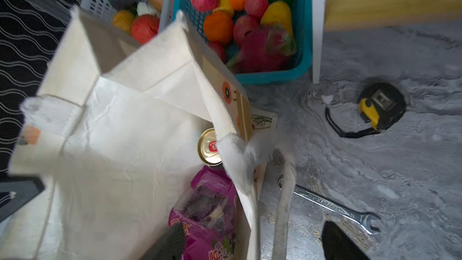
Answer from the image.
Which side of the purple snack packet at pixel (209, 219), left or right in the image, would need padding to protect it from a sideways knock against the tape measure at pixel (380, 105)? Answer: right
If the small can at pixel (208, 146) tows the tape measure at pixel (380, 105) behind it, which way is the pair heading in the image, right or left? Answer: left
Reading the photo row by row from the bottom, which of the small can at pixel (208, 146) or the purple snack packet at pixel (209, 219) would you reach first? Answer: the purple snack packet
